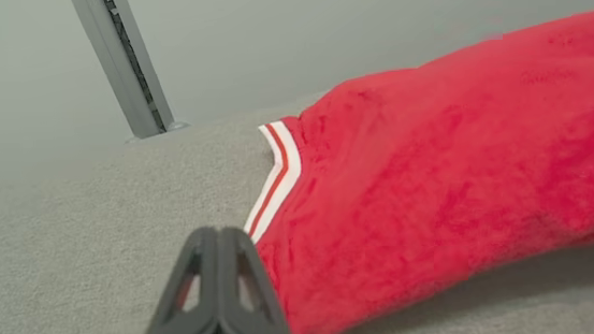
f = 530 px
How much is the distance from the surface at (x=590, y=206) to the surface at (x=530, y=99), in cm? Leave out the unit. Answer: 5.6
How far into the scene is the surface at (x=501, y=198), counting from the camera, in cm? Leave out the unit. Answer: 20.4
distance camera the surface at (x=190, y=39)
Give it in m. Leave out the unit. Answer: 0.726
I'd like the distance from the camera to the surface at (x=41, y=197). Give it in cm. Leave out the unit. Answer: 39.8
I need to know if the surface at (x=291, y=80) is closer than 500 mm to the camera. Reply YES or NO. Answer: NO
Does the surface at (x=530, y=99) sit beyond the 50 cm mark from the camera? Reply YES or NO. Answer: NO
